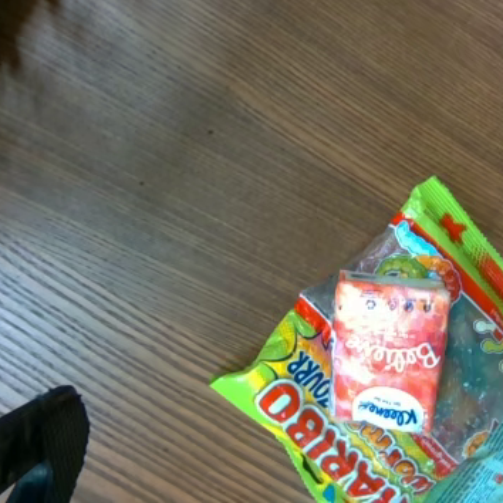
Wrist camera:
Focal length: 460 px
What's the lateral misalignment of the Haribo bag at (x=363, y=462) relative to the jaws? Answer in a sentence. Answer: The left/right gap between the gripper fingers and the Haribo bag at (x=363, y=462) measures 2.5 centimetres right.
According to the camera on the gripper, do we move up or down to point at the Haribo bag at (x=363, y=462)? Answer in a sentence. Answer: In the wrist camera image, pointing straight at the Haribo bag at (x=363, y=462) requires the gripper to move down.
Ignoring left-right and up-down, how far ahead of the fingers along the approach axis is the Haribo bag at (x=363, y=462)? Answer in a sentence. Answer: Counting only the direction the gripper points, the Haribo bag at (x=363, y=462) is ahead of the jaw tips by 10.2 centimetres.
